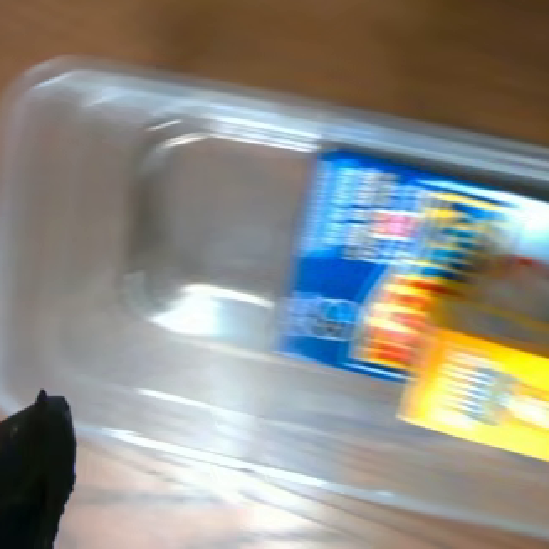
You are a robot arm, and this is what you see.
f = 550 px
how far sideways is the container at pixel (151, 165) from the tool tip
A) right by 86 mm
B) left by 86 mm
B
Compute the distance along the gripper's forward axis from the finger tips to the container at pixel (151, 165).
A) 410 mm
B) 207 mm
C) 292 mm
B
